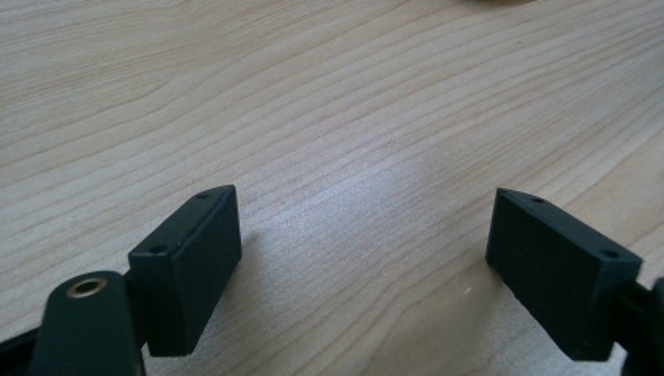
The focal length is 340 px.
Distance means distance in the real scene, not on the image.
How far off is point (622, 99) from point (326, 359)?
15.8 centimetres

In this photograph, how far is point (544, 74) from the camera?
148 millimetres

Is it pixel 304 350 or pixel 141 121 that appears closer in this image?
pixel 304 350

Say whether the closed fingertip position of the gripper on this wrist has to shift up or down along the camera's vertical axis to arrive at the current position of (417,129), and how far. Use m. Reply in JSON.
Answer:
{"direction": "up", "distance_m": 0.031}

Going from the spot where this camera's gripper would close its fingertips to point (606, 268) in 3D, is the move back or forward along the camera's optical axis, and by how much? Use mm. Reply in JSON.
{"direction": "back", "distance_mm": 53}

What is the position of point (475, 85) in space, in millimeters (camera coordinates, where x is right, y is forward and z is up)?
(61, 145, 44)

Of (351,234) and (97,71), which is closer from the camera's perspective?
(351,234)

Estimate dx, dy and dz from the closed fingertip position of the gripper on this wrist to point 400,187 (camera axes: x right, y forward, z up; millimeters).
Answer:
(15, 9, 8)

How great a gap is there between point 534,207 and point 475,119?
0.066 m

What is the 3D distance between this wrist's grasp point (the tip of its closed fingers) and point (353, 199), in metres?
0.008

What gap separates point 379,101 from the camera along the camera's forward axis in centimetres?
14.0

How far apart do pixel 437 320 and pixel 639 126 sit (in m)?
0.118

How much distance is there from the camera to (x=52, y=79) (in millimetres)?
143

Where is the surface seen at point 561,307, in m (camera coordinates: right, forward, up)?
(0.048, 0.070, -0.025)

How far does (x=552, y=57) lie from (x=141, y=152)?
180 millimetres

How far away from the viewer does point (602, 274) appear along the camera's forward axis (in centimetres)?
6.1

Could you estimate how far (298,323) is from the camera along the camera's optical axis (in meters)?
0.101

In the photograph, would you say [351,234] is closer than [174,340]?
No

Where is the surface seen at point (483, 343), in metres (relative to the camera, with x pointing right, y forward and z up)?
(0.044, 0.099, -0.046)

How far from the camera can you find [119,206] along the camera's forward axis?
0.117 meters

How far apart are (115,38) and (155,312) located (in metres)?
0.145

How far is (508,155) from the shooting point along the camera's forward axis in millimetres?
129

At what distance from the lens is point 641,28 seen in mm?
162

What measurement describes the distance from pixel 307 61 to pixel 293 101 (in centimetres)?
2.3

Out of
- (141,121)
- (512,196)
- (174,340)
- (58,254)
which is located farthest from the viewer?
(141,121)

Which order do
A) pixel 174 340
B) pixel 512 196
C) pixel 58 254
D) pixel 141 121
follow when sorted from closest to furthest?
pixel 174 340
pixel 512 196
pixel 58 254
pixel 141 121

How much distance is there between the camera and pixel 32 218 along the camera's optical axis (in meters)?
0.115
